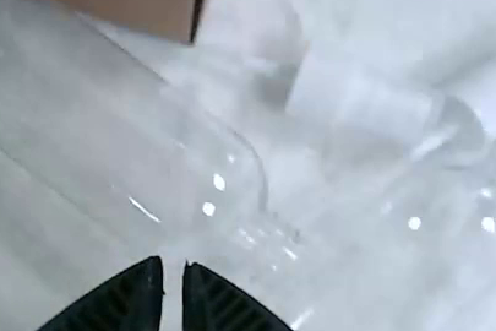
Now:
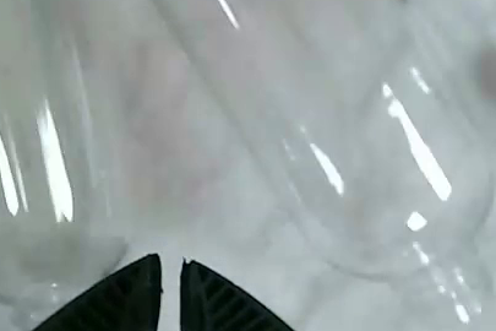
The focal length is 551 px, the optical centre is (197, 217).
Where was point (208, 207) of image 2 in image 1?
[85, 268]
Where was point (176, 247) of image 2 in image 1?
hidden
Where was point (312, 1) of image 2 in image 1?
[111, 90]
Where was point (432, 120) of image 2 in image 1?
[238, 142]
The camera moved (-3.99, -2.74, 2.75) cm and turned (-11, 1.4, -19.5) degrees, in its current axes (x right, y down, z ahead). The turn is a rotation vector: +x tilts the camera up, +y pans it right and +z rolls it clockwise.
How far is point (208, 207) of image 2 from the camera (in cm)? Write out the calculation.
Same point in image 1: (85, 268)
Lens distortion: small
With the camera's turn undone = (85, 268) rotated by (11, -1.4, 19.5) degrees = (78, 121)
Disparity in x = 78 − 208 = -130 px
Pixels from centre = 78 − 197 = -119 px
Depth = (focal length × move right − pixels from centre × move ahead) ÷ disparity = (551 × (-3.99) − (-119) × 2.75) ÷ (-130) = (-2198.49 − (-327.25)) ÷ (-130) = -1871.24 ÷ (-130) = 14.4 cm
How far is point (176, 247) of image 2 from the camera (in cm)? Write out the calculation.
Same point in image 1: hidden, so can't triangulate
Depth ≈ 14.4 cm
